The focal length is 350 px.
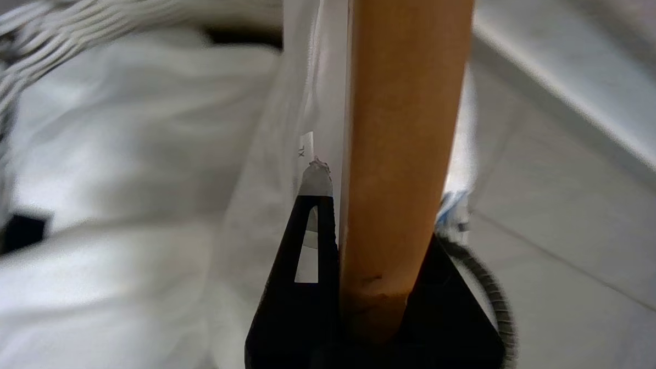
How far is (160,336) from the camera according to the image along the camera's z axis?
210 mm

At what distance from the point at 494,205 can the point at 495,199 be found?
1.0 centimetres

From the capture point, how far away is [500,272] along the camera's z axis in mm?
672

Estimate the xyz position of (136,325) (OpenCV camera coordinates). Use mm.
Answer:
(-112, 83, 205)

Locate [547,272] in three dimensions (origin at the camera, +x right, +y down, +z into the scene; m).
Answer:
(0.432, 0.174, 0.703)

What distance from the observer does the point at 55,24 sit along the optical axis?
0.186 meters

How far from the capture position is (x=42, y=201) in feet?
0.625

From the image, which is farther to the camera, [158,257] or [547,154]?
[547,154]

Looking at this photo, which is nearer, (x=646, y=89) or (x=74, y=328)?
(x=74, y=328)

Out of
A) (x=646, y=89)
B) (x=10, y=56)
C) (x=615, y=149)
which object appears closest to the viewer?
(x=10, y=56)

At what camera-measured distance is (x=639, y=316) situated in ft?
2.609

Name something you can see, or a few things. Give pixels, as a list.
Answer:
- hanger (401,153)

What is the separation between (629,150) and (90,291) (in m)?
0.764

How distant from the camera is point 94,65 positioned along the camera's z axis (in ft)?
0.654

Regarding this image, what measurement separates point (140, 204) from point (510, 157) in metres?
0.619

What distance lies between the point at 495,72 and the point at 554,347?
587mm

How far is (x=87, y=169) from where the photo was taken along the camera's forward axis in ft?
0.656

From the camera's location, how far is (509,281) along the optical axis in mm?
683
